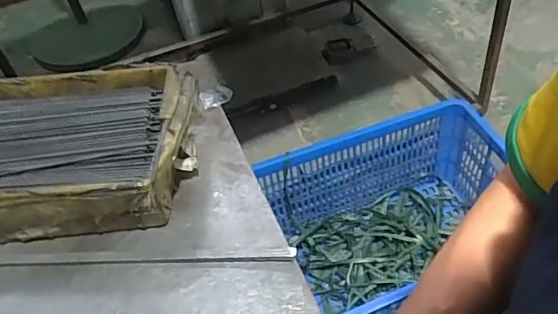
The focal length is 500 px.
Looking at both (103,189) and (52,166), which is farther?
(52,166)

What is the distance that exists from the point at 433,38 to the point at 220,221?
4.910 feet

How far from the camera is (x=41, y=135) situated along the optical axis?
57.7 cm

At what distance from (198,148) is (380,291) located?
27.85 inches

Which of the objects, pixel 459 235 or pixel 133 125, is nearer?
pixel 459 235

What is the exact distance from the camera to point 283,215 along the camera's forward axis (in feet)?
4.163

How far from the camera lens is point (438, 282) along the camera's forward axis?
1.190 feet

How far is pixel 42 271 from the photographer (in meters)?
0.511

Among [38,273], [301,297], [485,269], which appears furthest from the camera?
[38,273]

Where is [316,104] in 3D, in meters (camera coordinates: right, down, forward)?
(0.130, -0.176, 1.650)

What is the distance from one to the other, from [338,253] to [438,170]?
13.87 inches

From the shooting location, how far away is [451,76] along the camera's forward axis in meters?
1.630

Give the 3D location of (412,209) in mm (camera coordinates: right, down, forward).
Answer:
(356, 138, 1300)

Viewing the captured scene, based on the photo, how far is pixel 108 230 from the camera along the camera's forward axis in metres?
0.530

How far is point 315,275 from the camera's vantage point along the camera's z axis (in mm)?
1216

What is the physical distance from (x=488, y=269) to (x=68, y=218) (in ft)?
1.277

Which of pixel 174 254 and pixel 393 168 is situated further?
pixel 393 168

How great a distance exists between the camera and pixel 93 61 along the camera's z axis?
2162 millimetres

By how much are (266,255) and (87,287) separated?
167 millimetres

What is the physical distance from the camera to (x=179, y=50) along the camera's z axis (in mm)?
1913

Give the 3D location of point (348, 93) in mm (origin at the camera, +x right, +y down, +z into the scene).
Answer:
(240, -216, 1675)

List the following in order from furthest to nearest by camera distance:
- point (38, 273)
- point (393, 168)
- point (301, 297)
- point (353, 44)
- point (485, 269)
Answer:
point (353, 44) → point (393, 168) → point (38, 273) → point (301, 297) → point (485, 269)

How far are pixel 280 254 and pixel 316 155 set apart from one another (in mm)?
664
